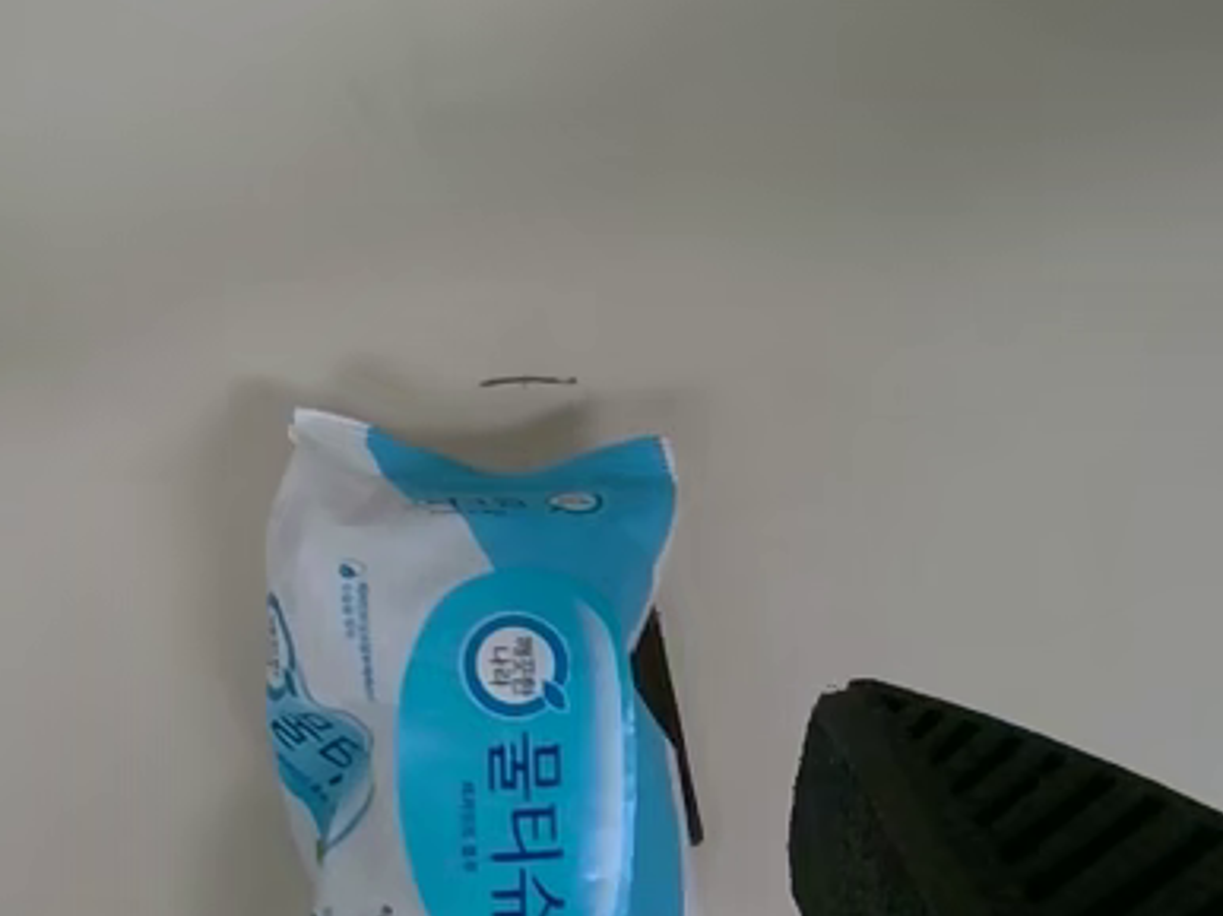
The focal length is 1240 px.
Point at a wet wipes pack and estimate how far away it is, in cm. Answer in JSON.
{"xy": [476, 765], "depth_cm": 22.4}
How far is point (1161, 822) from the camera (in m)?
0.088
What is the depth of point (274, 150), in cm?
28.4
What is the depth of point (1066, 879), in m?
0.088
